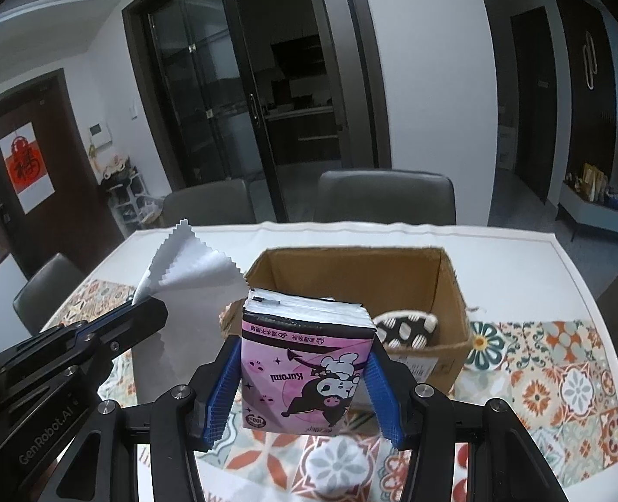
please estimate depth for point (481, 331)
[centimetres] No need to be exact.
34 cm
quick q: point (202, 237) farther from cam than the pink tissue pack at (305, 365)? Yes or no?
yes
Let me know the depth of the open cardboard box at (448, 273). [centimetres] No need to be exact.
26 cm
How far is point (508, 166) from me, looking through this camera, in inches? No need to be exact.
101 in
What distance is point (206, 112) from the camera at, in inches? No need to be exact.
58 in
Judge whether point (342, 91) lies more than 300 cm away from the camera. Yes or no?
no
